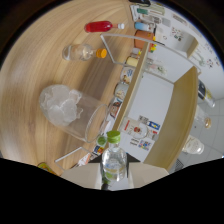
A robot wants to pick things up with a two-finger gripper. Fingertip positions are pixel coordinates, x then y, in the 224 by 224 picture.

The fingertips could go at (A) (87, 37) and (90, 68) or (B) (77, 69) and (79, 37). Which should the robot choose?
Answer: A

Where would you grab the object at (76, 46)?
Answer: [[87, 40], [89, 66]]

